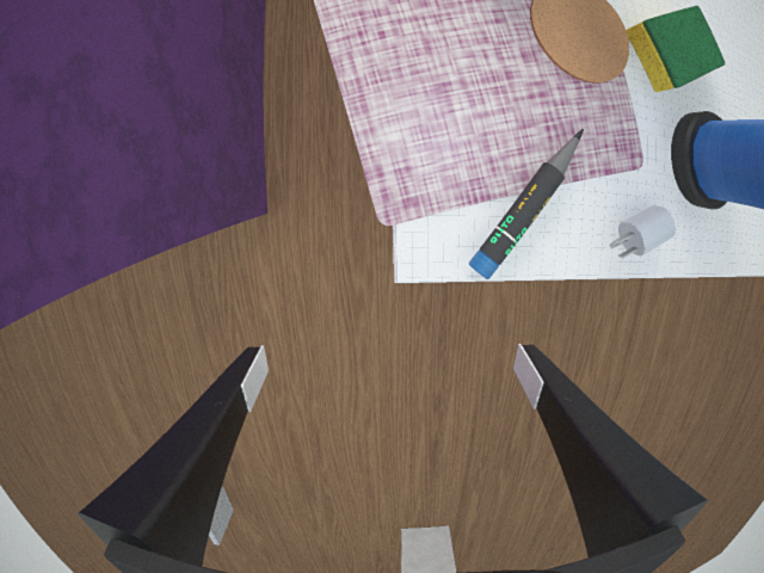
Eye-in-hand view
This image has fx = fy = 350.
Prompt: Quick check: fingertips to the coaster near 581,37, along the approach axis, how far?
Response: 13.5cm

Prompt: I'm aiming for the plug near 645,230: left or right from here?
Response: Right

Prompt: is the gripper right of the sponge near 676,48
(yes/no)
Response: No

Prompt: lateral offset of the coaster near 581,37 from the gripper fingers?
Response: Right 14.8cm

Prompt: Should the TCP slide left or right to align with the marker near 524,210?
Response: Right

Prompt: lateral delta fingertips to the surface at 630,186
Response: Right 19.9cm

